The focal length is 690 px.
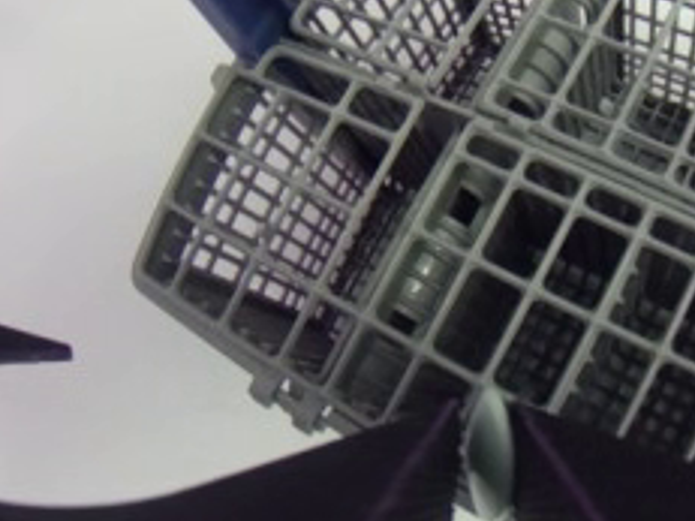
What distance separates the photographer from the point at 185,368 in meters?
0.302

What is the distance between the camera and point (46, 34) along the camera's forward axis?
40.8 centimetres

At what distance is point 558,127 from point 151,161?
0.248m

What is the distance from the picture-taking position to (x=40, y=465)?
1.065 feet

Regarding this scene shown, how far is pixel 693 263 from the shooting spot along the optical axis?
0.122 metres

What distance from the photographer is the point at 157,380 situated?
0.307 m

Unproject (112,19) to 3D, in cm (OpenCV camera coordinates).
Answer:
(-14.8, -14.2, 38.3)

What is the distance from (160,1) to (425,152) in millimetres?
276

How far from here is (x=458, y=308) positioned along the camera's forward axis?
5.59 inches

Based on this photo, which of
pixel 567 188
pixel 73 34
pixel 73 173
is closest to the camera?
pixel 567 188

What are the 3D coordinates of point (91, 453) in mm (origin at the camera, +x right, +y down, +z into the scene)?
(-129, 93, 313)

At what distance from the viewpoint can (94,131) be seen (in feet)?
1.188

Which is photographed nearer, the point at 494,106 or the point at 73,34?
the point at 494,106

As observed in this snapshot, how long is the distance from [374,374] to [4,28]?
16.88 inches

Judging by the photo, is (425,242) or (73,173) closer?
(425,242)

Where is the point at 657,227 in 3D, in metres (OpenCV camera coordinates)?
(0.063, -0.007, 0.129)

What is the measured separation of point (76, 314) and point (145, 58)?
0.142 meters

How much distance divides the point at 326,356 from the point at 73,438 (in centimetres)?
22.4

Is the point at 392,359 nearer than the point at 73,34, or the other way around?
the point at 392,359

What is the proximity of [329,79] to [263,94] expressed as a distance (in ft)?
0.067

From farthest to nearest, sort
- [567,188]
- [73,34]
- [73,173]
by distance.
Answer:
[73,34]
[73,173]
[567,188]

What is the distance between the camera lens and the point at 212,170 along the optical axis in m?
0.178

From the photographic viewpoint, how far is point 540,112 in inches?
5.63
